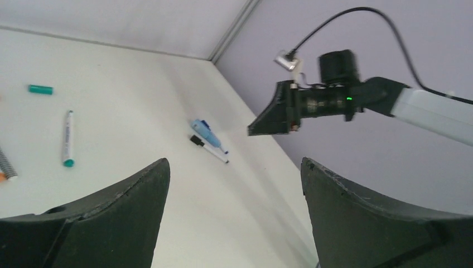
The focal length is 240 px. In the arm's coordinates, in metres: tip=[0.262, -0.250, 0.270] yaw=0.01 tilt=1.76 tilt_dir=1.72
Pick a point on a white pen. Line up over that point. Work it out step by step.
White pen: pixel (194, 139)
Going straight down, the gripper lands: below the image
Error right in the image ≈ 0.058 m
Error up in the image ≈ 0.322 m
Image right, in the arm's axes = (cos(yaw), sin(yaw)) = (cos(0.01), sin(0.01)) = (1.000, 0.010)
Image up, in the arm's axes = (-sin(yaw), cos(yaw)) = (-0.010, 1.000)
Move = error right · image right + error up · image up = 0.058 · (1.000, 0.010) + 0.322 · (-0.010, 1.000) = (0.055, 0.323) m
Goal = tip + move = (0.262, -0.250) + (0.055, 0.323) = (0.317, 0.073) m
Length of the move = √(0.055² + 0.323²) = 0.328 m
Already lined up (within 0.02 m)? 0.328 ≥ 0.02, so no
